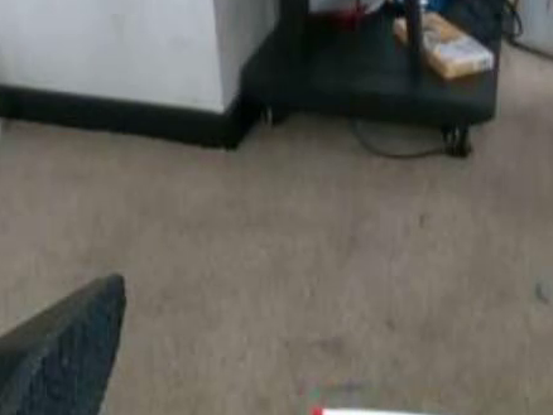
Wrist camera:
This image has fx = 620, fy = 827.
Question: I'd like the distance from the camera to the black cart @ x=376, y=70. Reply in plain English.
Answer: Close to 102.8 centimeters.

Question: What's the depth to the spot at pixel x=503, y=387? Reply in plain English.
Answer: Somewhere near 63.3 centimeters.

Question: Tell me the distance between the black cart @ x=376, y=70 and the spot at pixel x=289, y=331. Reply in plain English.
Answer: 44.7 centimeters or so.

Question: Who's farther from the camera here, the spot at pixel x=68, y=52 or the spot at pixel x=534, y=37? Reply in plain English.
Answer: Looks like the spot at pixel x=534, y=37.

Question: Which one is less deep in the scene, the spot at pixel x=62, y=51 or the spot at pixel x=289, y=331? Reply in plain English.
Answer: The spot at pixel x=289, y=331 is the nearer one.

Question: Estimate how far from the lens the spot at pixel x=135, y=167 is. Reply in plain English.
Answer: I'd say 100.8 centimeters.

